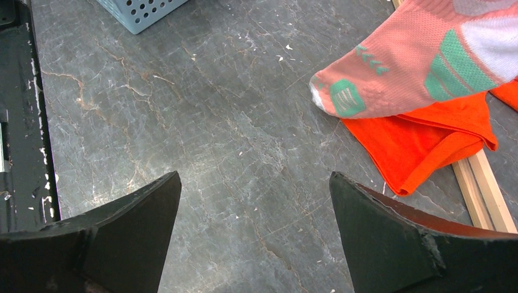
**For 'the gripper does not have the pink sock near (437,56) on its ___ side' to be inaccurate in the camera view, which word goes in the blank, left or right?**
Right.

**Would the horizontal pixel coordinate of the centre be larger than that of the blue basket near (137,13)?**
Yes.

**Scanning the photo from its left edge to its right, does the centre come after or before the blue basket near (137,13)?**
After.

